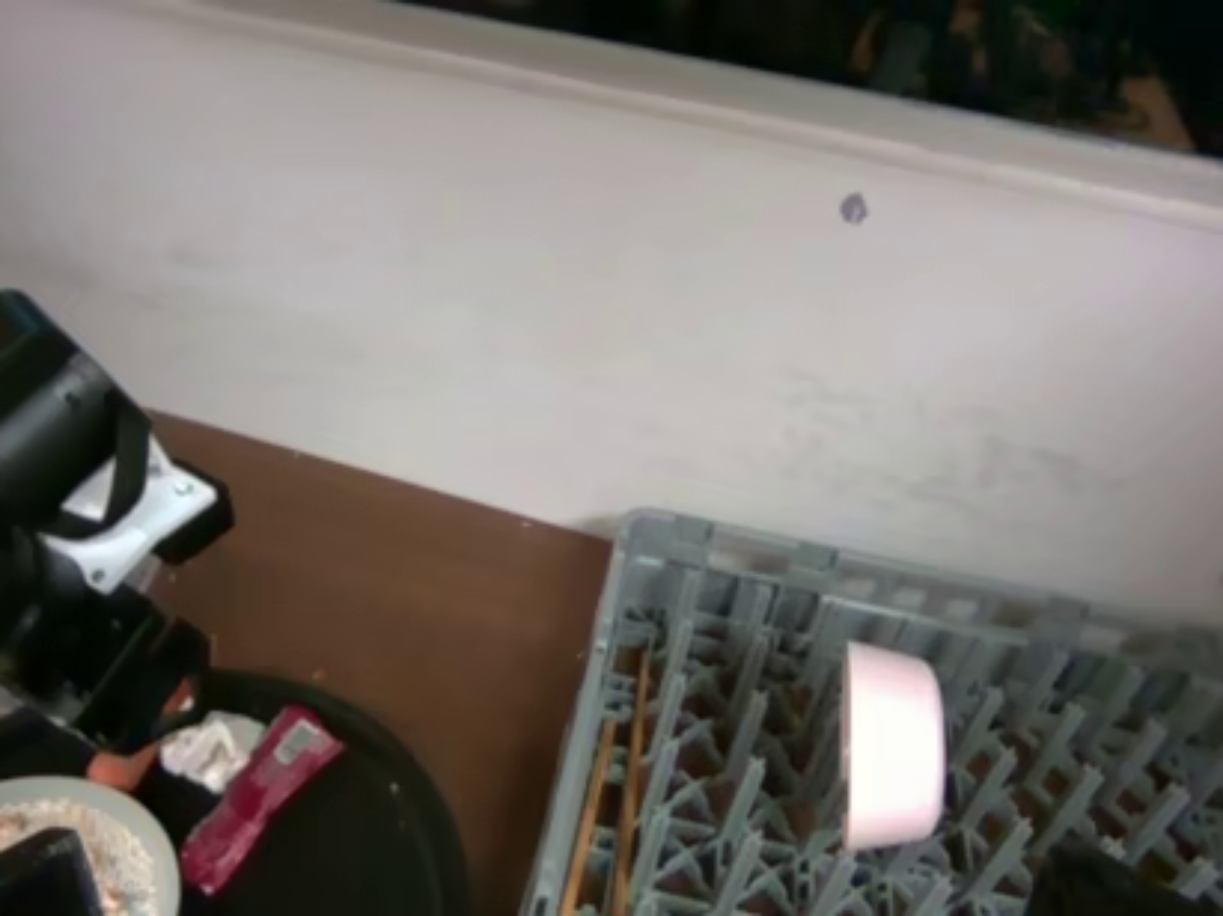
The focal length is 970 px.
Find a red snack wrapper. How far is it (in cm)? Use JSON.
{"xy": [296, 753], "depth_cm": 63.9}
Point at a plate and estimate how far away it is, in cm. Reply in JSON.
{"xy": [25, 789], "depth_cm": 58.5}
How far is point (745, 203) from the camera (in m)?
0.67
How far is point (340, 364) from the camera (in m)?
0.85
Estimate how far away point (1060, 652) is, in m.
0.72
